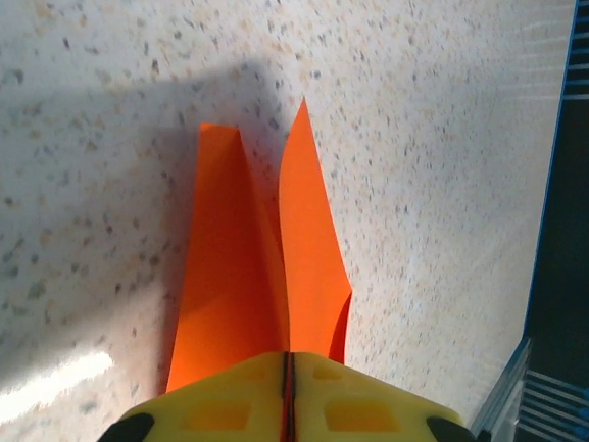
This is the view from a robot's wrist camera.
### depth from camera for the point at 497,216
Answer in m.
0.363 m

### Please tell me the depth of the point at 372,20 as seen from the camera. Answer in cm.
16.5 cm

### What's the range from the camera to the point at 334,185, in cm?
16.4 cm

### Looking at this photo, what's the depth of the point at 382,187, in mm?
195 mm

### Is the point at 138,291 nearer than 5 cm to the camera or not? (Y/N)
N

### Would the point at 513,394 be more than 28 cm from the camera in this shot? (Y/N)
Y

